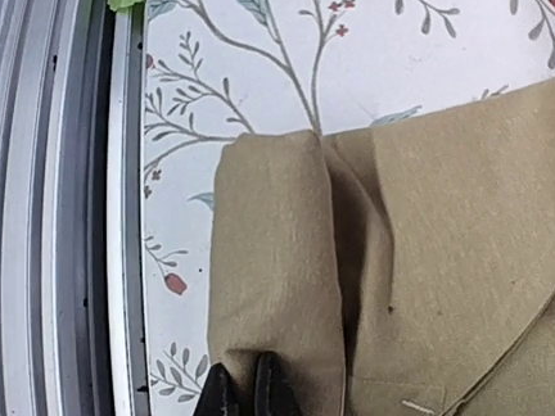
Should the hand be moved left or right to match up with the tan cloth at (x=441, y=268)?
right
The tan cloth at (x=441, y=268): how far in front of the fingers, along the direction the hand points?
approximately 1.3 centimeters
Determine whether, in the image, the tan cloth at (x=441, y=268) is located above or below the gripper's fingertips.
above
